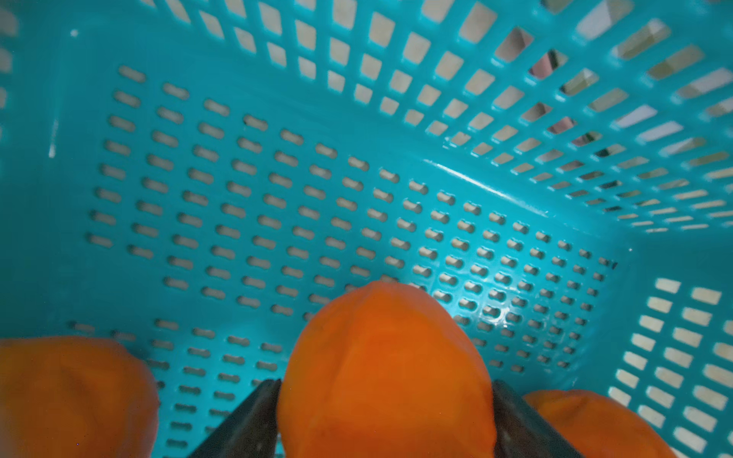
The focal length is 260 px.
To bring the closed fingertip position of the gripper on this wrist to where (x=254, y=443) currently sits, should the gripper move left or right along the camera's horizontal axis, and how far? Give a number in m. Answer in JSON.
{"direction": "left", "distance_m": 0.035}

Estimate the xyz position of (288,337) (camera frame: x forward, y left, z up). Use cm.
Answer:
(12.1, 4.1, -4.2)

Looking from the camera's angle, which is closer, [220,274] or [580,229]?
[220,274]

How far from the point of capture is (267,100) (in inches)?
4.09

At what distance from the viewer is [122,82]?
95mm

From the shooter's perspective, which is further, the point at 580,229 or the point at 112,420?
the point at 580,229

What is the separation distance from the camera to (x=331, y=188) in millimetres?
115

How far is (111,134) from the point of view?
9.7 cm

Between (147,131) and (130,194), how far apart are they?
24mm

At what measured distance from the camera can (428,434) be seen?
64mm

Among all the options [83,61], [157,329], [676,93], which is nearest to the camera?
[676,93]

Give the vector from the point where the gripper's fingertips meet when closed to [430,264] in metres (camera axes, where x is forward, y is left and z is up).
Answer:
(0.033, -0.027, 0.040)

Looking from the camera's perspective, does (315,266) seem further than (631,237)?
No

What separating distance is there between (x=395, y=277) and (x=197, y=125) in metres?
0.10

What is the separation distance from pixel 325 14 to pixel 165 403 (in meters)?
0.16

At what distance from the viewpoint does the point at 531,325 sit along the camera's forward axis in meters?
0.15

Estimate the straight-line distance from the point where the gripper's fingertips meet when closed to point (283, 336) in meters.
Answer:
0.05

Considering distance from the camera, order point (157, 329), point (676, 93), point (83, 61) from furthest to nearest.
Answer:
point (157, 329) > point (83, 61) > point (676, 93)

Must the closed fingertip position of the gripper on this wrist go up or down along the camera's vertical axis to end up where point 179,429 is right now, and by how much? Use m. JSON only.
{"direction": "down", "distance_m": 0.031}

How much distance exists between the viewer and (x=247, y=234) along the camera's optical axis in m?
0.11

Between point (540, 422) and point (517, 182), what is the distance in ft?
0.31

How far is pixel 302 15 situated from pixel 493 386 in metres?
0.12

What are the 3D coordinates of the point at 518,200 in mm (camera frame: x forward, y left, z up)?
(132, -73, 20)

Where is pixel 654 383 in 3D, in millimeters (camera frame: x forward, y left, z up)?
(133, -146, -68)

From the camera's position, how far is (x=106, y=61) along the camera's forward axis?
9.3cm

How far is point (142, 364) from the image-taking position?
0.10 m
